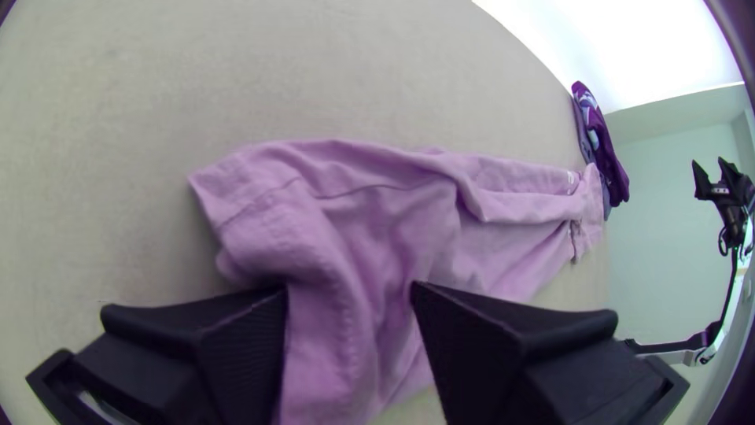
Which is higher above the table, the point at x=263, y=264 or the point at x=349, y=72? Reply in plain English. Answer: It's the point at x=263, y=264.
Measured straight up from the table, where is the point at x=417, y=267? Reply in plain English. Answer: Its height is 2.2 centimetres.
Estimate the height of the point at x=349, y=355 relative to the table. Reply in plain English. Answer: It's 2.4 centimetres up.
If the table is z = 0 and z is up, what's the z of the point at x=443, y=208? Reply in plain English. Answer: Its height is 2.9 centimetres.
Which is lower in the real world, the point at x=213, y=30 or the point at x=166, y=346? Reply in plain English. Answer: It's the point at x=213, y=30.
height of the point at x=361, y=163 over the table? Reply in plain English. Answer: It's 1.9 centimetres up.
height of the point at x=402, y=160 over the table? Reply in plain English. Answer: Its height is 2.5 centimetres.
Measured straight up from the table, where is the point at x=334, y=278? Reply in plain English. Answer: Its height is 2.5 centimetres.
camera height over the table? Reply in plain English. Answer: It's 11.5 centimetres up.
